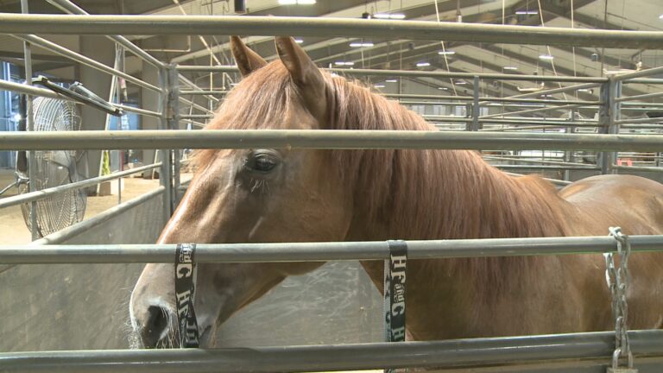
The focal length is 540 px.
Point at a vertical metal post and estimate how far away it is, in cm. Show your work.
Position in the image: (166, 152)
Opposite edges: (164, 67), (167, 219)
Span in the image = √((167 − 164)² + (219 − 67)²) = 152 px
Physical span ≈ 91.3 cm
Depth = focal length × physical span ÷ span in the image = 540 × 91.3 ÷ 152 = 324.4 cm
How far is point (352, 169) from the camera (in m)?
1.509
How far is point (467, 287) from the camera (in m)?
1.574
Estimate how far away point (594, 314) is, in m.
1.788
